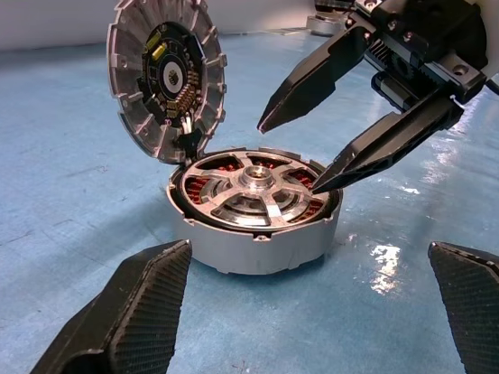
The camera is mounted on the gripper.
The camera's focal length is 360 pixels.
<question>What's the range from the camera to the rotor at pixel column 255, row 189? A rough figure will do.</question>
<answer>19 cm</answer>
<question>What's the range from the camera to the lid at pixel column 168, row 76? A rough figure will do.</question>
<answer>18 cm</answer>
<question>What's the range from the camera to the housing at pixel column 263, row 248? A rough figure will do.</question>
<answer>16 cm</answer>
